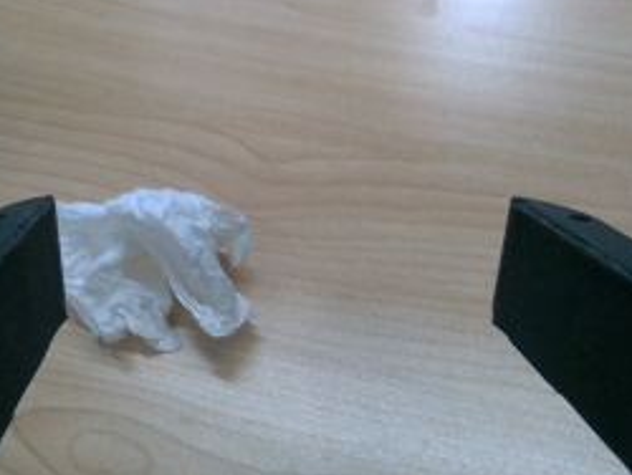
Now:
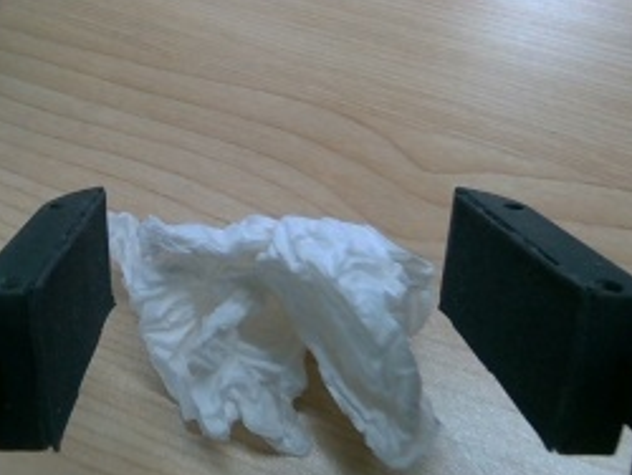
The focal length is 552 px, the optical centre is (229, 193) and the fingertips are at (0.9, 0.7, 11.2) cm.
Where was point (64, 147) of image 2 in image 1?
[6, 174]
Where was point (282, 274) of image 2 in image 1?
[135, 224]
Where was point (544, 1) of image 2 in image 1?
[359, 34]
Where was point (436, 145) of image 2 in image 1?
[275, 144]
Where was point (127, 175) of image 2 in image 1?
[53, 188]
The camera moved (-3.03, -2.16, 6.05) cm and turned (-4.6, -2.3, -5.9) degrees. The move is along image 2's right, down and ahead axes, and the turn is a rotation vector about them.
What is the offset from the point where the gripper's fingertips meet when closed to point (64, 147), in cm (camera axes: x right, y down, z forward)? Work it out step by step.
Match in image 1: (6, 174)
Lens distortion: small
With the camera's turn undone = (6, 174) rotated by (4.6, 2.3, 5.9) degrees = (35, 109)
Shift in y = 109 - 147 = -38 px
Pixels from centre = 109 - 193 = -84 px
Depth = (focal length * move down - pixels from centre * move ahead) / shift = (552 * (-2.16) - (-84) * 6.05) / (-38) = (-1192.32 - (-508.2)) / (-38) = -684.12 / (-38) = 18.0 cm
Right of the camera = (x - centre x) * depth / focal length = (64 - 229) * 18.0 / 552 = -5.4 cm
Down from the camera = (y - centre y) * depth / focal length = (147 - 193) * 18.0 / 552 = -1.5 cm
From the fingertips = (right, down, depth) - fingertips = (-5.4, -1.5, 18.0) - (0.9, 0.7, 11.2) = (-6.3, -2.2, 6.8) cm
Between the fingers? no
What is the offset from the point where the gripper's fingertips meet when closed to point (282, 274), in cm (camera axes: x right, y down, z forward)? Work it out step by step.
Match in image 1: (135, 224)
Lens distortion: small
With the camera's turn undone = (135, 224) rotated by (4.6, 2.3, 5.9) degrees = (157, 171)
Shift in x = 157 - 282 = -125 px
Pixels from centre = 157 - 229 = -72 px
Depth = (focal length * move right - pixels from centre * move ahead) / shift = (552 * (-3.03) - (-72) * 6.05) / (-125) = (-1672.56 - (-435.6)) / (-125) = -1236.96 / (-125) = 9.9 cm
Right of the camera = (x - centre x) * depth / focal length = (282 - 229) * 9.9 / 552 = 1.0 cm
Down from the camera = (y - centre y) * depth / focal length = (274 - 193) * 9.9 / 552 = 1.5 cm
From the fingertips = (right, down, depth) - fingertips = (1.0, 1.5, 9.9) - (0.9, 0.7, 11.2) = (0.1, 0.8, -1.3) cm
Between the fingers? yes
